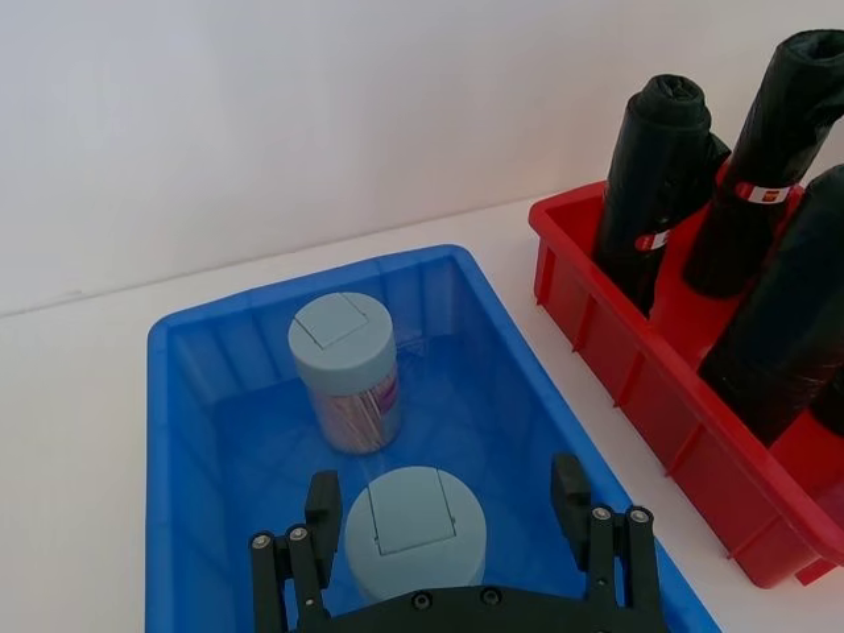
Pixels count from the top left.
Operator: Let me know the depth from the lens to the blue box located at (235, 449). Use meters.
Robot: 0.287 m
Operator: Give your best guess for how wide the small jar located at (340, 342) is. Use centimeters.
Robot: 4.2 cm
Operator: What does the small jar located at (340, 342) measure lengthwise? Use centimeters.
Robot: 8.7 cm
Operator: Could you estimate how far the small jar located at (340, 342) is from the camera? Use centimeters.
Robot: 23.4 cm
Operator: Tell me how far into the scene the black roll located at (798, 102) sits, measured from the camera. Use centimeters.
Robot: 25.6 cm
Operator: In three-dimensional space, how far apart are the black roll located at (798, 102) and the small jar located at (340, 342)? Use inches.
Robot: 10.0 in
